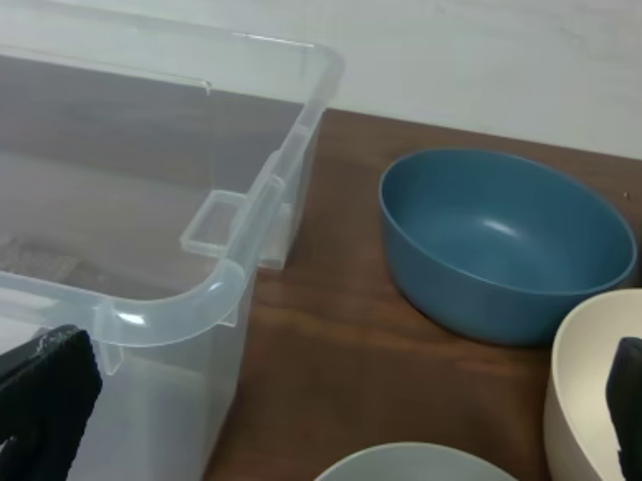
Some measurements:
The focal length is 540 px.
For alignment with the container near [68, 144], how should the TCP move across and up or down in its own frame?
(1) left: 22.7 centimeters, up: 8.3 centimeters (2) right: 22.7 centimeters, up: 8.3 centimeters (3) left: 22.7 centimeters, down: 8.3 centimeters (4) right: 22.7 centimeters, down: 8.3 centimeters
3
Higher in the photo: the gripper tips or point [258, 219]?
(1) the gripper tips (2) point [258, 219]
2
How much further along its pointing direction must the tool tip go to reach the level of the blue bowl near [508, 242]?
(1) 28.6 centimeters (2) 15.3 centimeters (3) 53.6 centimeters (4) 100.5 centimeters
1
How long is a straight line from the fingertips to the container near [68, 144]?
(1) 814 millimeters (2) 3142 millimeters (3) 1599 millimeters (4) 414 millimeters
4
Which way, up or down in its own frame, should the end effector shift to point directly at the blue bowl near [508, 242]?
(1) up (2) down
2
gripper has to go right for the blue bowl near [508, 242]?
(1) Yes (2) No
1
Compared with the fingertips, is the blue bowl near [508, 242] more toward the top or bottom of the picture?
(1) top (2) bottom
1
